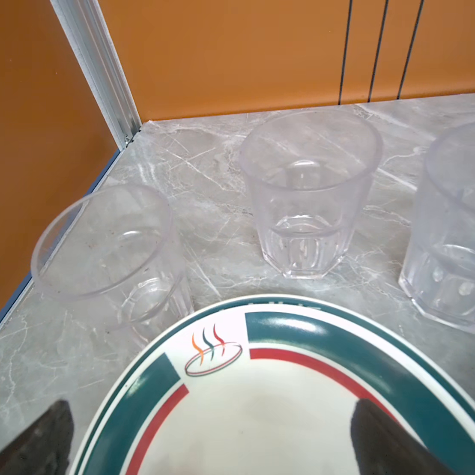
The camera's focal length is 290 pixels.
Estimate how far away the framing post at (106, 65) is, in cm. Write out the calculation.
True size ≈ 5.8 cm
Opposite edges: (85, 76), (119, 60)
Apparent size = √((119 - 85)² + (76 - 60)²) = 38 px
Depth = focal length × true size / apparent size = 290 × 5.8 / 38 = 44.3 cm
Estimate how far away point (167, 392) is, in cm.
15.9
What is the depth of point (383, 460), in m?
0.081
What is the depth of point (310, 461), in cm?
13.4
